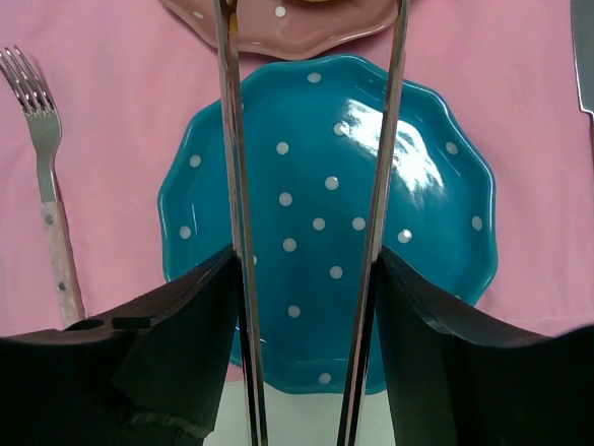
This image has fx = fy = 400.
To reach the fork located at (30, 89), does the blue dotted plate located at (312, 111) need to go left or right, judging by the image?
left
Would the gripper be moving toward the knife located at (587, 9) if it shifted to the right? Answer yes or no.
yes
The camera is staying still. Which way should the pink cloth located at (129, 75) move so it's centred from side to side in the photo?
right
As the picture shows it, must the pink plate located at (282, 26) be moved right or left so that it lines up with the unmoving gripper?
right
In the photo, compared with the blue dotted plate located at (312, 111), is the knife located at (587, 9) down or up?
up
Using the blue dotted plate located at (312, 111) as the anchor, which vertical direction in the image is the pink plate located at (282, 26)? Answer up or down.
up
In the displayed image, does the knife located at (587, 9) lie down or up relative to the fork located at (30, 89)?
up
